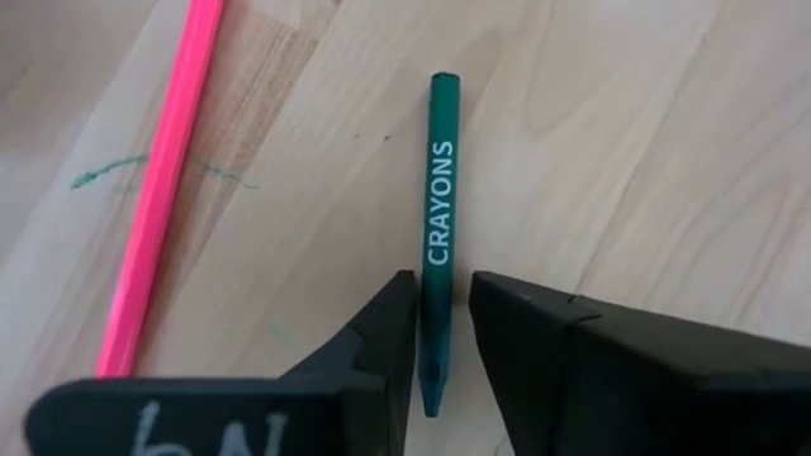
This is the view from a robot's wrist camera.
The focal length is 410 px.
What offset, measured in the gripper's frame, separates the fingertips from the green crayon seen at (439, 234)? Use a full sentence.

In gripper coordinates, the offset from the fingertips to the green crayon seen at (439, 234) is 3 millimeters to the left, 19 millimeters up and 6 millimeters back.

